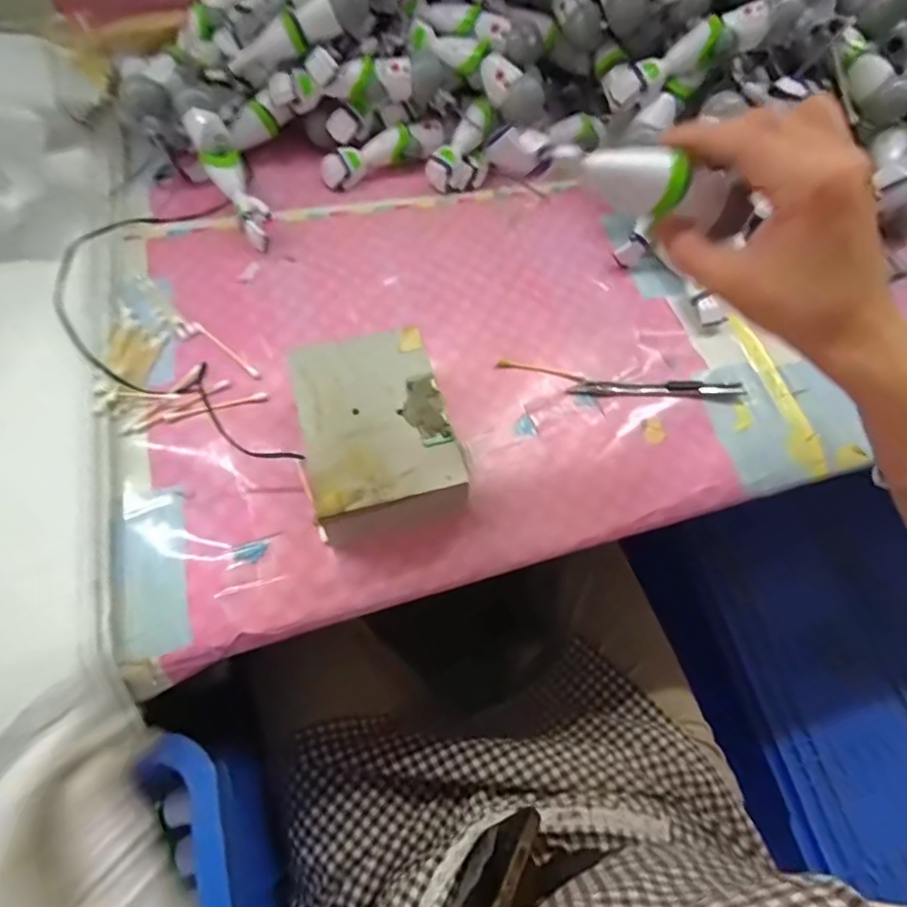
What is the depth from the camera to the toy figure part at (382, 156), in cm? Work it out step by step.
Edge pixels: (321, 177), (444, 129)
Physical span across the line of sight ≈ 12.3 cm
Span in pixels = √((444 - 321)² + (177 - 129)²) = 132 px
Focal length ≈ 550 px
Depth = focal length × physical span / span in pixels = 550 × 12.3 / 132 = 51.2 cm
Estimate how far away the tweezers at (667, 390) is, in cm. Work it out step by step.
Edge pixels: (569, 387), (746, 390)
Physical span across the line of sight ≈ 13.9 cm
Span in pixels = √((746 - 569)² + (390 - 387)²) = 177 px
Depth = focal length × physical span / span in pixels = 550 × 13.9 / 177 = 43.2 cm
